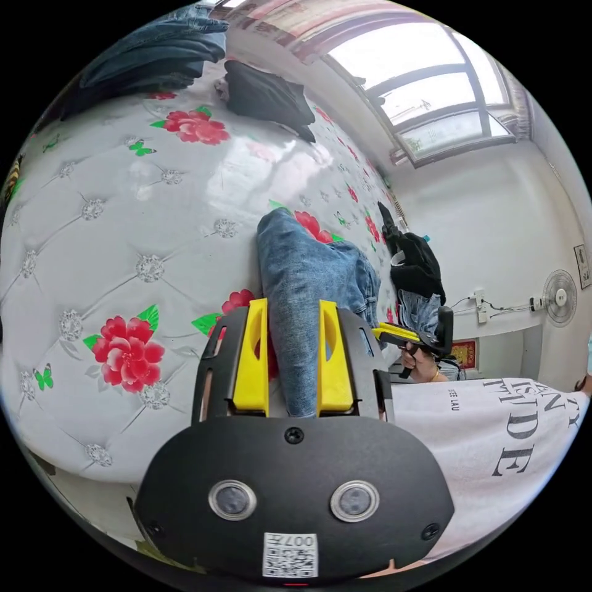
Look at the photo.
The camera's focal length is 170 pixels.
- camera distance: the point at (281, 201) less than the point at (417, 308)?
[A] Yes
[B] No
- A
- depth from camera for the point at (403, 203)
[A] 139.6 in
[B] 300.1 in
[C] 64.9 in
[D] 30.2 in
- C
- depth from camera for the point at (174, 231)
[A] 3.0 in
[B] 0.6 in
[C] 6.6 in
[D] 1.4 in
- C
